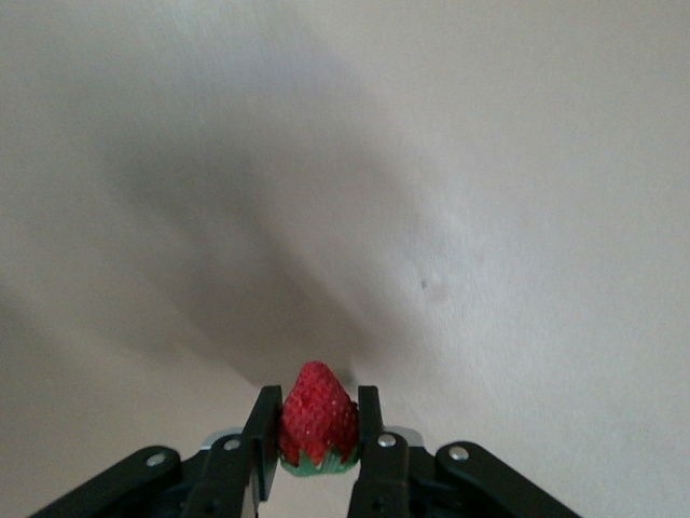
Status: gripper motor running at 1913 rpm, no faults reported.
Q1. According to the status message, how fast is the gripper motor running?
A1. 1913 rpm

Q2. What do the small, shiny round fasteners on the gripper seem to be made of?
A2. Metal

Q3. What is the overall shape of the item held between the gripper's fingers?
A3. Roughly conical, with a rounded tip

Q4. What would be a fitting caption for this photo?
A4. A black robotic gripper holds a red strawberry above a plain, pale surface.

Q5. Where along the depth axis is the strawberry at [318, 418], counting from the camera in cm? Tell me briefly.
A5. Estimated at 13.6cm.

